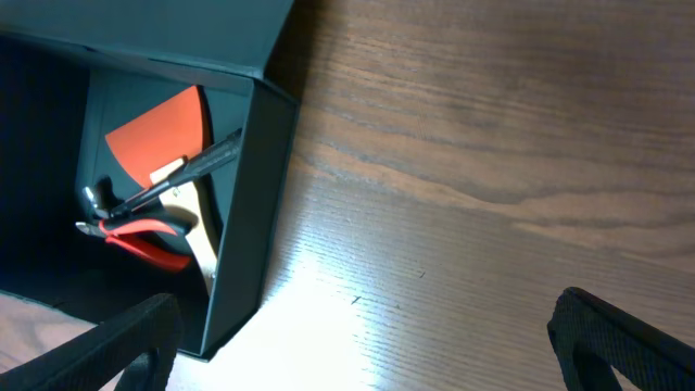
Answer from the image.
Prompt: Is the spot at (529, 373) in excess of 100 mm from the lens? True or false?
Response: true

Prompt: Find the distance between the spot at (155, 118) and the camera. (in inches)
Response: 11.8

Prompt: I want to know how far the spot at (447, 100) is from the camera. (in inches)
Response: 10.5

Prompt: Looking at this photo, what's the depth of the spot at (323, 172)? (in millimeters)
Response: 286

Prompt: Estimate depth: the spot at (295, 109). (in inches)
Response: 11.2

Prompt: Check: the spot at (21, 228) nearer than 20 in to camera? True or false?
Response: true

